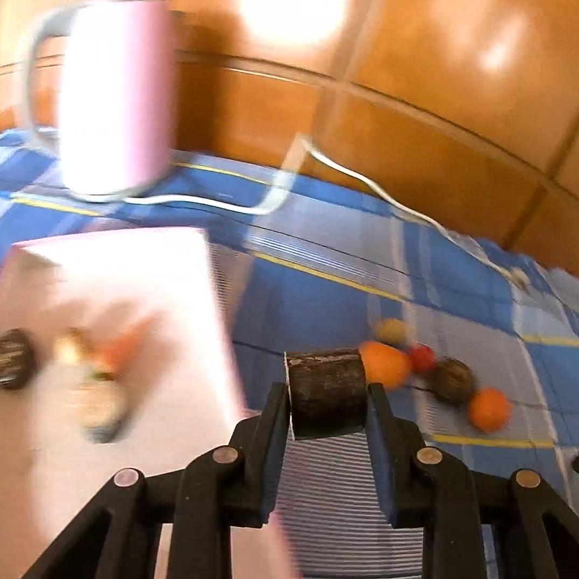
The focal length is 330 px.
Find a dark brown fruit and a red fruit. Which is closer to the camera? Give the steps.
Dark brown fruit: at (328, 394), depth ≈ 11.4 cm
Red fruit: at (422, 358), depth ≈ 26.8 cm
Comparison: 11.4 < 26.8
Answer: dark brown fruit
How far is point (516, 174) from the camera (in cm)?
44.9
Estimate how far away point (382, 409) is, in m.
0.099
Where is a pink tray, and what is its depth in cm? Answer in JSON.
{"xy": [156, 274], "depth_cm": 25.4}
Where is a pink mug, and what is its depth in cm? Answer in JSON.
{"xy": [118, 97], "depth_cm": 23.5}
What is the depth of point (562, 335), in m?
0.365
